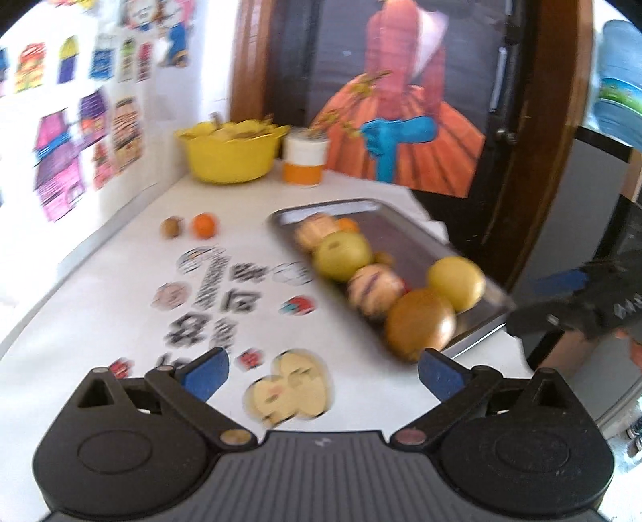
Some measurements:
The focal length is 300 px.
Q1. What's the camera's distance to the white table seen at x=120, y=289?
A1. 9.9 inches.

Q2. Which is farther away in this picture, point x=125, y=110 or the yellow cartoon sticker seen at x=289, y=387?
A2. Point x=125, y=110.

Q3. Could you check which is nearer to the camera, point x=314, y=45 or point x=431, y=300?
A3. Point x=431, y=300.

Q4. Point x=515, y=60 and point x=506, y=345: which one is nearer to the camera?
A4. Point x=506, y=345.

